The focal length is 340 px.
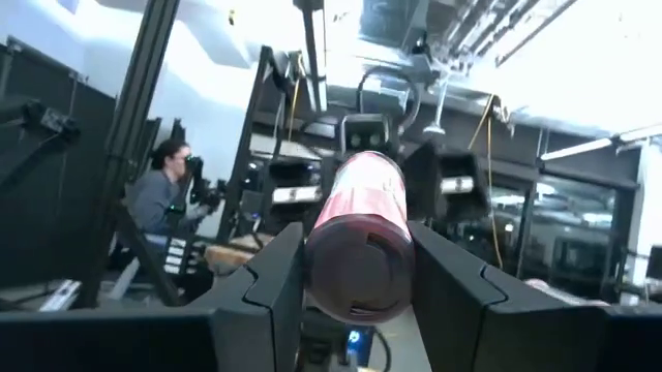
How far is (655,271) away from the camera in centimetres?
309.5

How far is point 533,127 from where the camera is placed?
4368mm

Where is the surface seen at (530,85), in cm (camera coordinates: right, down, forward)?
(218.6, -107.2, 362.0)

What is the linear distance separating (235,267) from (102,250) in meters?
1.066

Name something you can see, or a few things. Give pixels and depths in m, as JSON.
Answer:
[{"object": "tube end-on", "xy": [360, 223], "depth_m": 0.090}]

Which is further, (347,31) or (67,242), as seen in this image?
(347,31)

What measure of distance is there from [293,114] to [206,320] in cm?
383.5

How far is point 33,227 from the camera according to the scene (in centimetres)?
242.9

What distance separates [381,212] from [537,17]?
11.651 ft

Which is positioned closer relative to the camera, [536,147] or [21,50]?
[21,50]

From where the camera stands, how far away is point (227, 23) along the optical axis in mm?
3314

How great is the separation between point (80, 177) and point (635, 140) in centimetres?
511.3

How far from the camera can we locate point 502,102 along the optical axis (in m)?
4.047

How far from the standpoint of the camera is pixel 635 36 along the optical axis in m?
2.730

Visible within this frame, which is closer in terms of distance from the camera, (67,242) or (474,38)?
(67,242)

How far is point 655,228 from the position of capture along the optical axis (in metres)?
4.197

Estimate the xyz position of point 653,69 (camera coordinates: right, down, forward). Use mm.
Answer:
(2911, -1023, 2985)

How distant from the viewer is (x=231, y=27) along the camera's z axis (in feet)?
10.802
